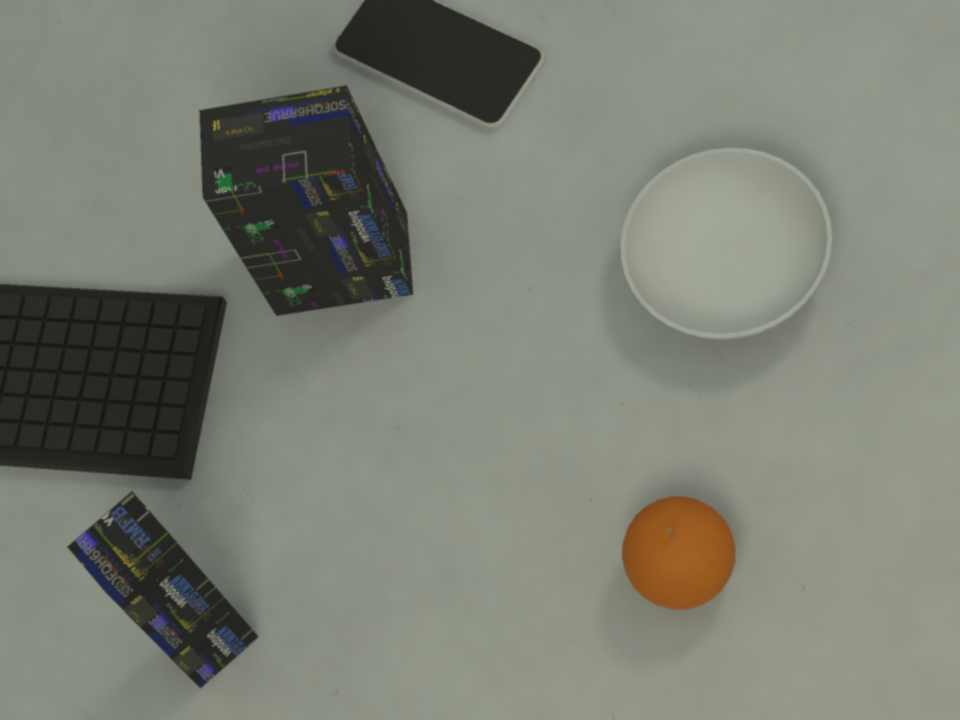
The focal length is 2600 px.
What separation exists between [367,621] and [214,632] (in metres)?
0.102

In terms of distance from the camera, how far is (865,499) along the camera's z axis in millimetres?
1636

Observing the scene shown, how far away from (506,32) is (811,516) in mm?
423

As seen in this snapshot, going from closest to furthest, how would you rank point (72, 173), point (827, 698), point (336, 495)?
point (827, 698) < point (336, 495) < point (72, 173)

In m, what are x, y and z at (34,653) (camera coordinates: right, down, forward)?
(-0.291, 0.192, 1.702)

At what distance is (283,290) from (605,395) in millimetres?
226

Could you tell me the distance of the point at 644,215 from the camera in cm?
171.5

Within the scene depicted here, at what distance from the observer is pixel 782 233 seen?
1.715 metres

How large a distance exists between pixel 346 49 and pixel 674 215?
27.7 centimetres

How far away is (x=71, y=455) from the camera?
174.0cm

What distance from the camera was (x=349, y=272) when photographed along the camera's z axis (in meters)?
1.718

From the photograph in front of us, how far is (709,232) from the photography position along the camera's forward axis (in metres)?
1.728

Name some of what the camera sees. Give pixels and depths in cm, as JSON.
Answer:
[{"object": "bowl", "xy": [726, 243], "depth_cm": 172.2}]

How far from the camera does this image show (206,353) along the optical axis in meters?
1.752

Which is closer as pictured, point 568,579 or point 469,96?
point 568,579

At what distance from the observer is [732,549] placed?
1.597 m

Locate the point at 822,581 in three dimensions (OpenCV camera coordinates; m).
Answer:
(0.213, 0.138, 1.620)

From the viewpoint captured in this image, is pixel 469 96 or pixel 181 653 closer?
pixel 181 653
